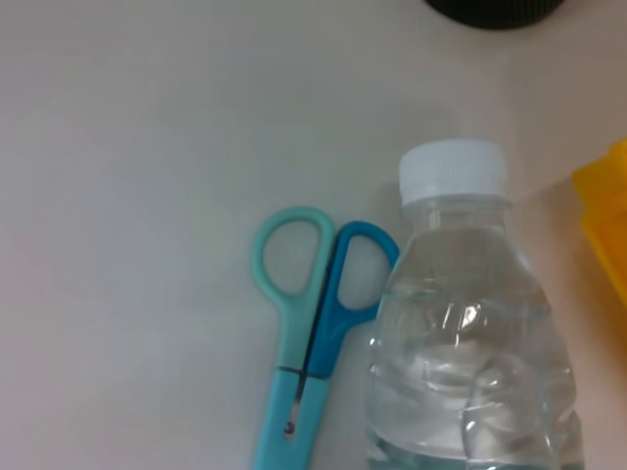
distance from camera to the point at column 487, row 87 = 22.5 cm
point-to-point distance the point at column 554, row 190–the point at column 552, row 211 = 0.8 cm
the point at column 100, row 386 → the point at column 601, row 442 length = 16.9 cm
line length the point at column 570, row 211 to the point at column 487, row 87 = 5.6 cm
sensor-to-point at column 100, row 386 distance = 18.7 cm
